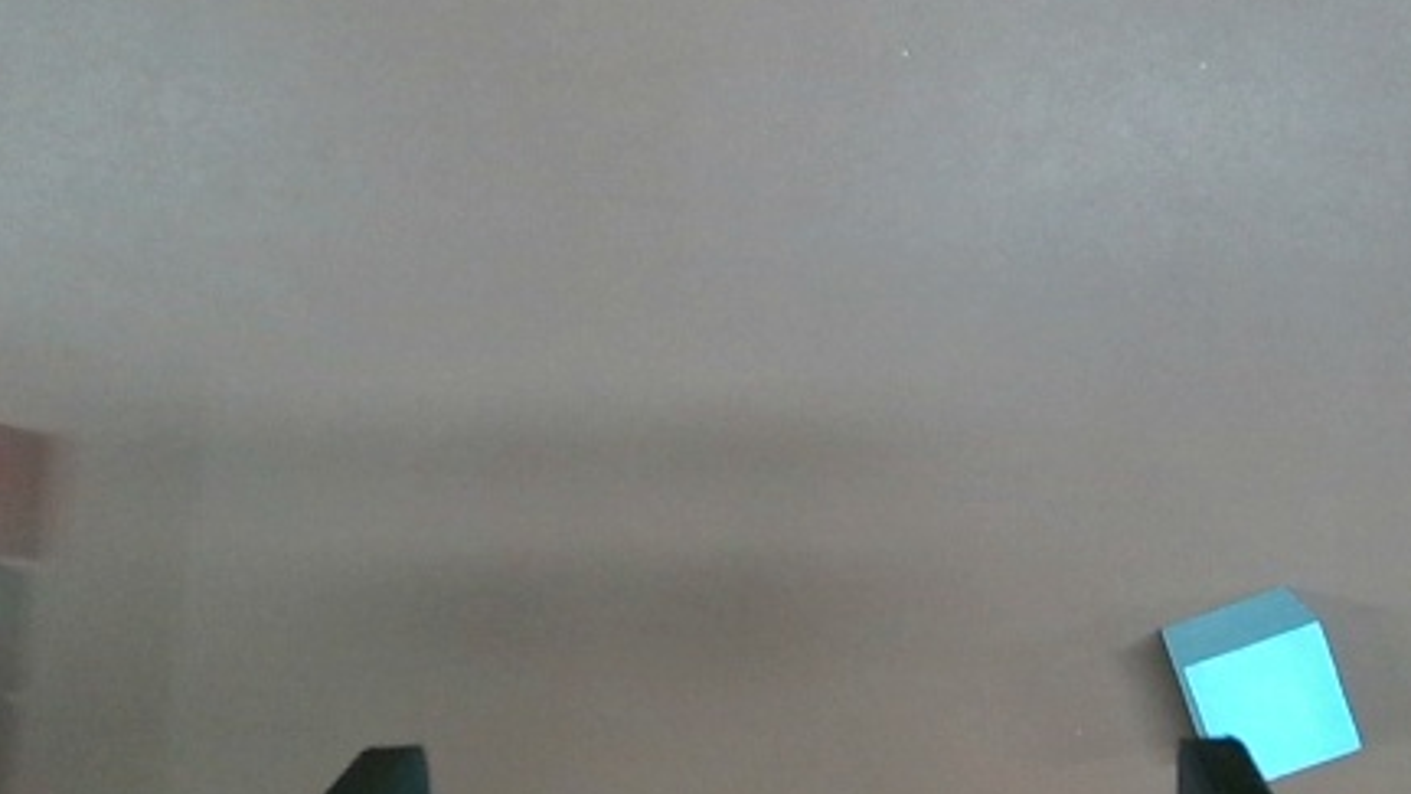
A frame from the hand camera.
The cyan block at (1259, 674) is roughly 65 mm across.
The estimated depth of the cyan block at (1259, 674) from the camera is 535 mm.
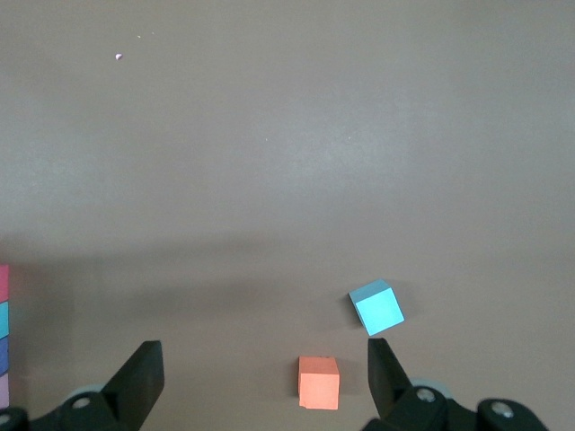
The orange block at (318, 381) is roughly 65 mm across.
The estimated depth of the cyan cube at (374, 300) from the camera is 542 mm.
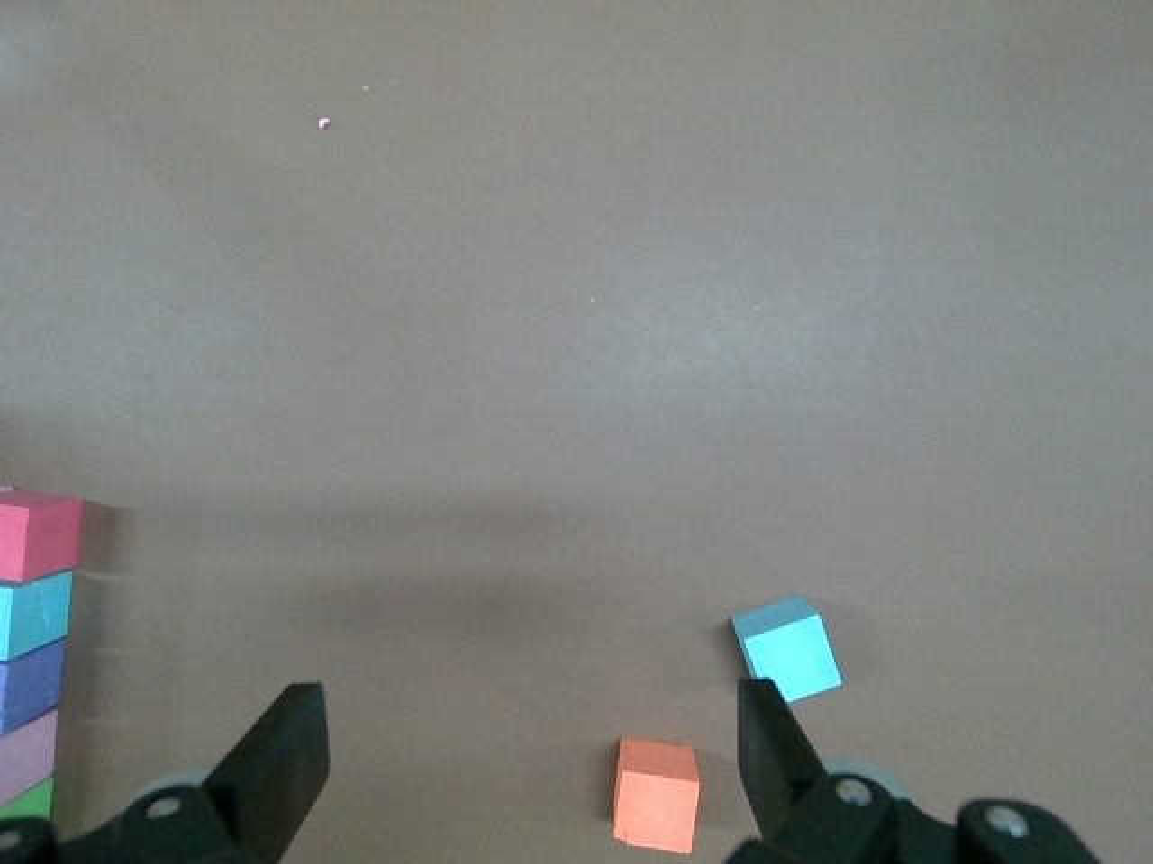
The estimated depth of the cyan block at (782, 634) from the camera is 535 mm.
